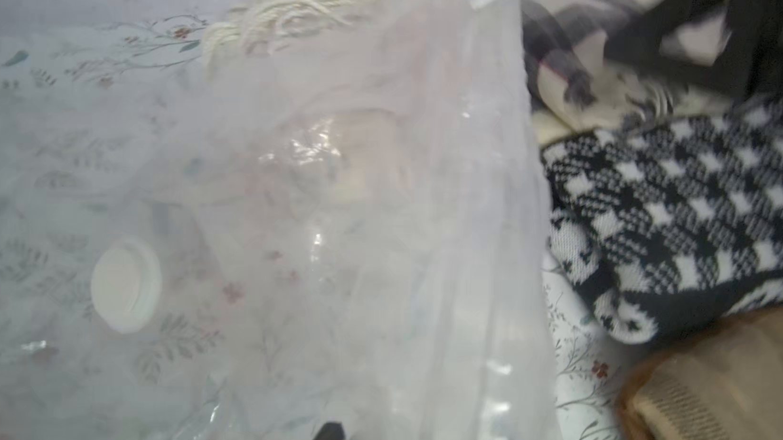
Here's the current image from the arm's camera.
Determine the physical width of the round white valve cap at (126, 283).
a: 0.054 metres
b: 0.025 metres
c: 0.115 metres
a

